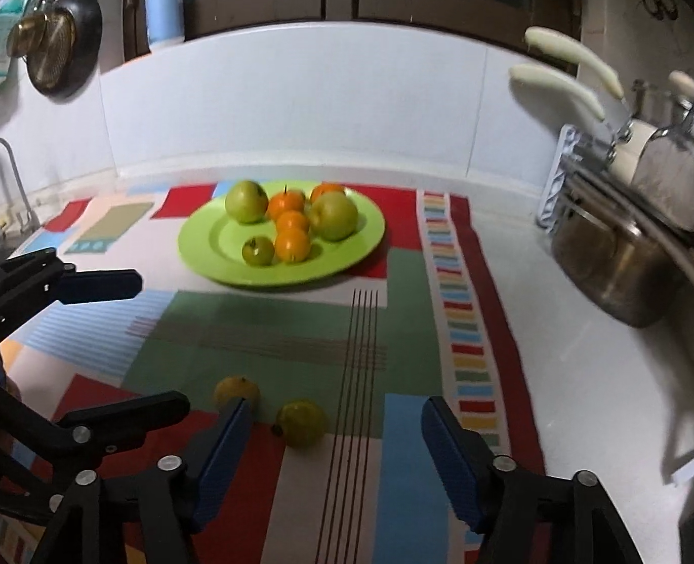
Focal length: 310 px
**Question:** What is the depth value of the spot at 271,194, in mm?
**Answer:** About 386 millimeters.

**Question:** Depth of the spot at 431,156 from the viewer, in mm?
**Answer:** About 402 millimeters.

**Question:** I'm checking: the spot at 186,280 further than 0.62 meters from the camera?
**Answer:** No.

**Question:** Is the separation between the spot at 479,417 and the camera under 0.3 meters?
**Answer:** Yes.

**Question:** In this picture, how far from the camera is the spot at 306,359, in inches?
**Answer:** About 8.2 inches.

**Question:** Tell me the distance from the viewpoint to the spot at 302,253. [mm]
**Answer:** About 272 millimeters.

